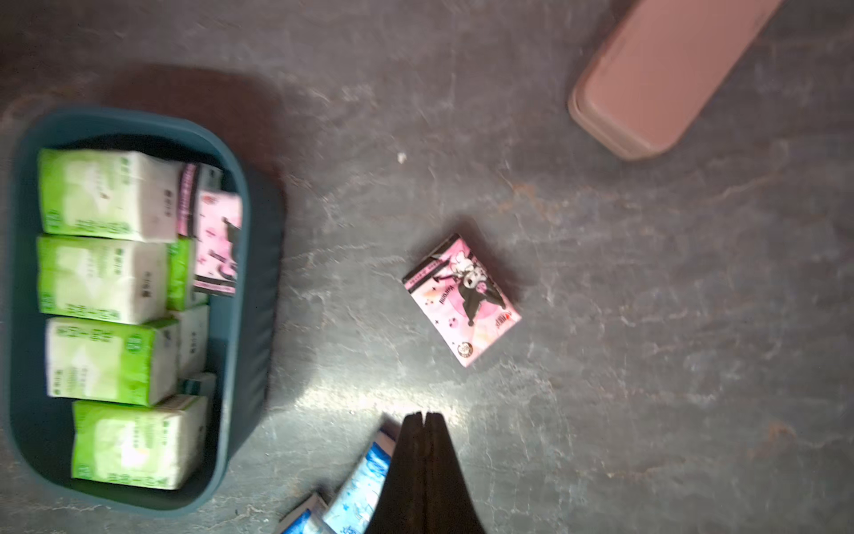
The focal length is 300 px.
Along the viewing direction, how far away is the pink cartoon packet located at 452,288?
Answer: 21.1 cm
In the real world, how long is the pink cartoon packet located at 452,288?
Answer: 7.3 cm
I'm about to grab the pink cartoon packet located at 452,288. How wide is it?
Answer: 5.0 cm
